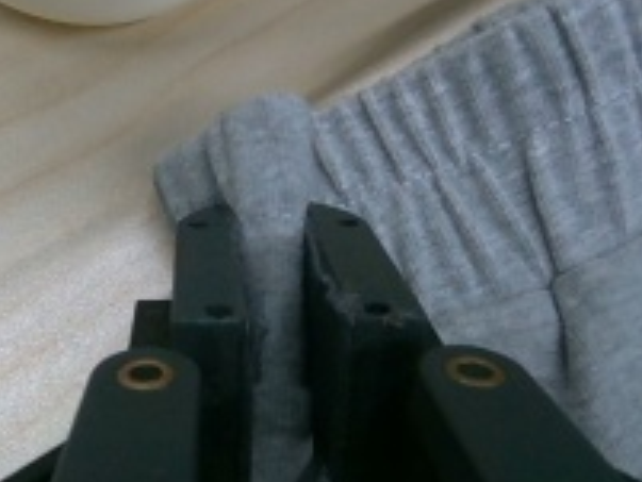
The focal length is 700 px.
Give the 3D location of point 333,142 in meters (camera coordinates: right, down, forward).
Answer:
(0.002, -0.017, 0.119)

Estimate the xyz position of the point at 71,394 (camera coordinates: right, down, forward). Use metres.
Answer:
(-0.040, 0.025, 0.108)

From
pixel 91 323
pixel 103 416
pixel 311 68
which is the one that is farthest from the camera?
pixel 311 68

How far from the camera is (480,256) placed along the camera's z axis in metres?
0.116

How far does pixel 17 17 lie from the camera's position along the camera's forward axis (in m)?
0.128

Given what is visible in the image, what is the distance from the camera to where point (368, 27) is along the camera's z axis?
15.4 centimetres

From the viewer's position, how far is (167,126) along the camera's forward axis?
0.427 feet

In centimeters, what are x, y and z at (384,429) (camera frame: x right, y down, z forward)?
(0.7, 2.0, 7.8)

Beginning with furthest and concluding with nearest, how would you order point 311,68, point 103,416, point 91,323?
point 311,68
point 91,323
point 103,416

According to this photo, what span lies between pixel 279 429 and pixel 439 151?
58mm

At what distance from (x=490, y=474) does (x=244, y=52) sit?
105 millimetres

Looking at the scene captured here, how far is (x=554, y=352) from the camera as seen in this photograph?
0.112 meters

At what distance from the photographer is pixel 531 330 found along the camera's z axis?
0.113m

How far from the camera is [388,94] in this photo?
12.6 cm

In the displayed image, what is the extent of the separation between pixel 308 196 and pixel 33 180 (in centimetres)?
5.0

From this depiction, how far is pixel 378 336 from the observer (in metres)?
0.076

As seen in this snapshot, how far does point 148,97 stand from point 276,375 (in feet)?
0.217

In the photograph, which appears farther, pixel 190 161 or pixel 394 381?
pixel 190 161

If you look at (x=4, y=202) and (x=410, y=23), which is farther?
(x=410, y=23)

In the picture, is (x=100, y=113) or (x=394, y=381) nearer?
(x=394, y=381)

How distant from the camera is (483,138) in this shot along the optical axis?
0.128 meters

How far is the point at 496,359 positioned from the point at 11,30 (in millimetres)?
108

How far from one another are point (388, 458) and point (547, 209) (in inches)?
2.41
